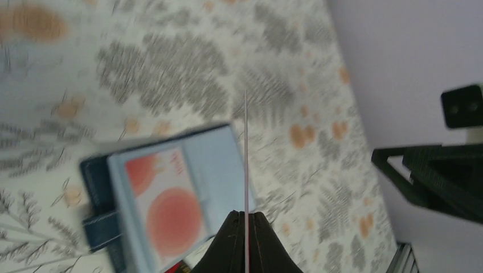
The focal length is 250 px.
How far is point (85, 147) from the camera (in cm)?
18.4
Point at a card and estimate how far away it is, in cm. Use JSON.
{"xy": [168, 206], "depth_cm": 20.1}
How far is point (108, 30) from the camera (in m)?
0.215
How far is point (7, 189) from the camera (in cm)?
15.0
